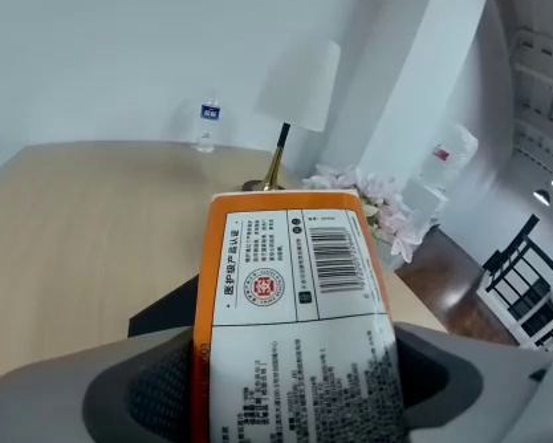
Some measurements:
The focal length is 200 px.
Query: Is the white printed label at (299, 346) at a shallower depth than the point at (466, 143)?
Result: Yep.
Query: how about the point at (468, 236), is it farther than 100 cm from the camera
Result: Yep.
